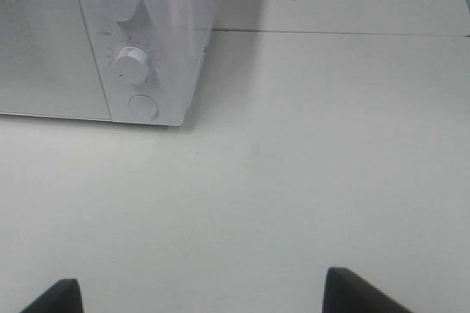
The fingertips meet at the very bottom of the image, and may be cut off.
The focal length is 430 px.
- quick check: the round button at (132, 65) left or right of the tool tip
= left
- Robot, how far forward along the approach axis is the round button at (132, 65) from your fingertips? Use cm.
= 38.1
